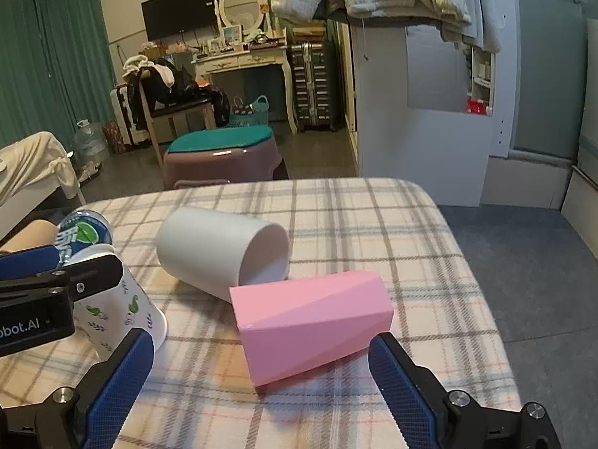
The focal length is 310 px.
Question: Working up from the photo's lower edge, would the faceted pink cup located at (312,322) be met sooner than the smooth white cup located at (223,254)?
Answer: yes

Question: If detections are sorted by top-left-origin y in ascending order, which comes first, the smooth white cup located at (223,254) or the faceted pink cup located at (312,322)?
Answer: the smooth white cup

